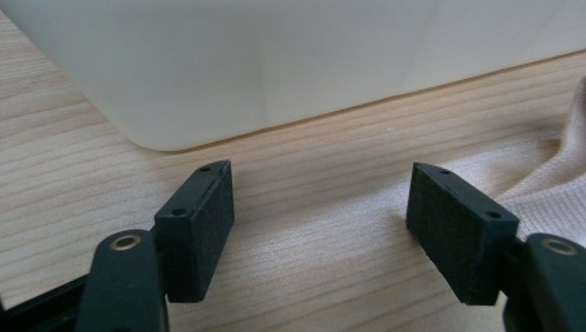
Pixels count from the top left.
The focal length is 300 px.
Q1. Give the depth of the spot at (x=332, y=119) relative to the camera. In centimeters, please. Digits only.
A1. 12.8

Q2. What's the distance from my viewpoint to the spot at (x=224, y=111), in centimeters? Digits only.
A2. 10.2

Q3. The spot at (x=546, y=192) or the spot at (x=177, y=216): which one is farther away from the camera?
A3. spot at (x=546, y=192)

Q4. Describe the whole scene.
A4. Two black gripper fingers are open over a light wood-grain surface. A pale beige piece of fabric lies at the right, partly behind the right finger. A large white object with a rounded corner, perhaps a bin, fills the top of the view.

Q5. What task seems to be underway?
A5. Possibly picking up a pale cloth

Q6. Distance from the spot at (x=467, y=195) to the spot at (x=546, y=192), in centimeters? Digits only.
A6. 6.0

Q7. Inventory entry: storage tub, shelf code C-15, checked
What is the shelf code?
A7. The shelf code is C-15.

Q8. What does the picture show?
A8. It shows an open black gripper above a light wooden surface, with pale fabric on the right and a large white object at the top.

